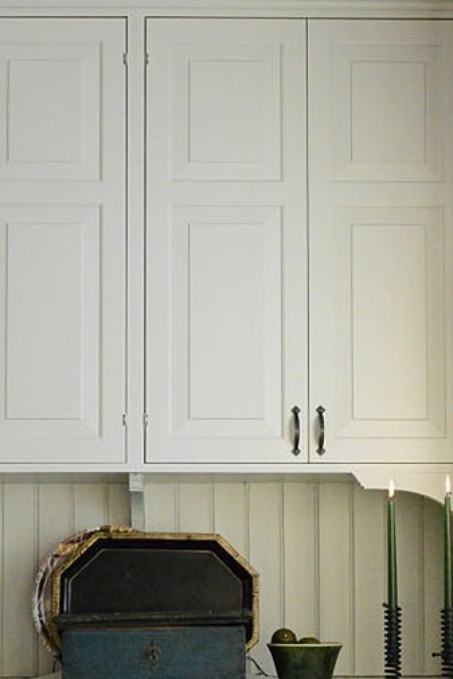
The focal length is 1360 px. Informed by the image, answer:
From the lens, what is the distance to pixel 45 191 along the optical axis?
3384mm

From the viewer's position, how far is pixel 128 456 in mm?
3285

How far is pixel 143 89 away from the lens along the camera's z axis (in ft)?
11.2

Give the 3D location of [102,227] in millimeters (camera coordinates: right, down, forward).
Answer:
(-303, -271, 3372)

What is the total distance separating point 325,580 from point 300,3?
1465mm

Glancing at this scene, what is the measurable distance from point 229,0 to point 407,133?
549mm

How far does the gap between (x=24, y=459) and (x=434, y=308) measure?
1072 millimetres

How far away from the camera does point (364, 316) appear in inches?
133

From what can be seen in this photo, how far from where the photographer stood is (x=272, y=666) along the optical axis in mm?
3537

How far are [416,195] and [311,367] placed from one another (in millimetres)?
503

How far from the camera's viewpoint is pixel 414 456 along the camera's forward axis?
3336mm

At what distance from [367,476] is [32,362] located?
86 cm

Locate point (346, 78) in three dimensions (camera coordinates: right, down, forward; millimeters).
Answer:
(294, -640, 3465)

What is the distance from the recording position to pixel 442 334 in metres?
3.40

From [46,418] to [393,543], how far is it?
2.90 feet

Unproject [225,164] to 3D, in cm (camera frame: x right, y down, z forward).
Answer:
(0, -43, 342)

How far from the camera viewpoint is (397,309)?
3400 mm

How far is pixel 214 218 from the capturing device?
11.1 feet
